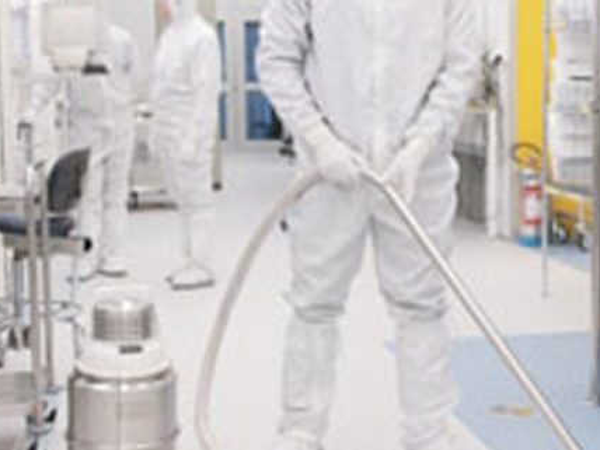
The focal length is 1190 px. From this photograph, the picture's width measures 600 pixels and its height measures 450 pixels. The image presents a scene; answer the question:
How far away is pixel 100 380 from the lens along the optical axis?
150 cm

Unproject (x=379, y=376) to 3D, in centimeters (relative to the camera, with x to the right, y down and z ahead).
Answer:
(27, 52, 409)

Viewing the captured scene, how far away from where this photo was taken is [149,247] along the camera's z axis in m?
7.24

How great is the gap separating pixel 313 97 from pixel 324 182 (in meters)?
0.24

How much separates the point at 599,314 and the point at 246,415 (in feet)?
3.70

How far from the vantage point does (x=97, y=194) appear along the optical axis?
6.17m

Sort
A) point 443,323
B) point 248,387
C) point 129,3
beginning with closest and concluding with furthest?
point 443,323, point 248,387, point 129,3

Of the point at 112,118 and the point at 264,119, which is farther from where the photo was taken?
the point at 264,119

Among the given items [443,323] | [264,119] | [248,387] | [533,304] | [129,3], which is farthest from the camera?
[264,119]

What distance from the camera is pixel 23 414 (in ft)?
9.54

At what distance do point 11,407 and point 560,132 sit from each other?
3.72 metres

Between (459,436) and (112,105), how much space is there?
325 centimetres

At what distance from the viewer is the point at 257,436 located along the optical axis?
3.42 meters

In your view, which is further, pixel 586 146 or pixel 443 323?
pixel 586 146

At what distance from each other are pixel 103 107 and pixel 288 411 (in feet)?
10.7

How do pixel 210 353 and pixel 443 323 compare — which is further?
pixel 443 323

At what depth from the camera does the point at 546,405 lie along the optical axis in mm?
1675

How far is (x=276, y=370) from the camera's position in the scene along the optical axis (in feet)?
13.8

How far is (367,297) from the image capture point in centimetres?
548

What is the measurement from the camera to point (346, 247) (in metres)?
2.92

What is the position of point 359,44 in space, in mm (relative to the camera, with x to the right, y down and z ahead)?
(143, -435, 2850)

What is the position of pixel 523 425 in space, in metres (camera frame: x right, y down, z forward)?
(0.66, 0.60, 3.49)

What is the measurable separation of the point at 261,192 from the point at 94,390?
8.53 meters
